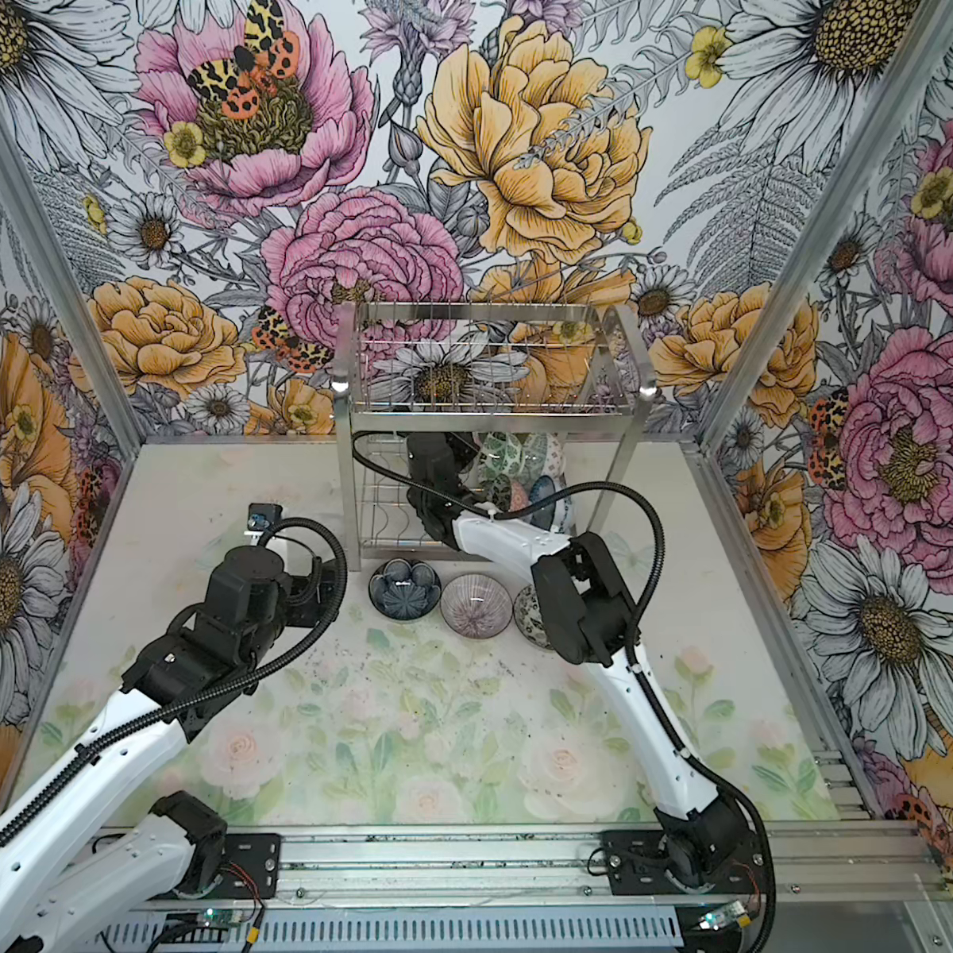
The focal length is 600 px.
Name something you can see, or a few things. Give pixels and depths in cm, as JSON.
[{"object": "dark blue-grey bowl", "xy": [402, 588], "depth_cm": 99.4}, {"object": "aluminium front rail", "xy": [447, 865], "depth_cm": 76.7}, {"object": "white vented cable duct", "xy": [618, 928], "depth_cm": 71.9}]
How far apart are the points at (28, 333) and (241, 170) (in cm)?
40.2
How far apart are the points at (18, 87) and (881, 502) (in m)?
1.288
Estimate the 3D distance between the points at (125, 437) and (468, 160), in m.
0.823
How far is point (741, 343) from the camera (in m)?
1.113
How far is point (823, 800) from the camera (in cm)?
81.5
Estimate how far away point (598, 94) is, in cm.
81.0
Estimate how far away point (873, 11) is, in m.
0.743
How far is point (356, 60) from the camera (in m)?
0.767
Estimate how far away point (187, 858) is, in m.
0.631
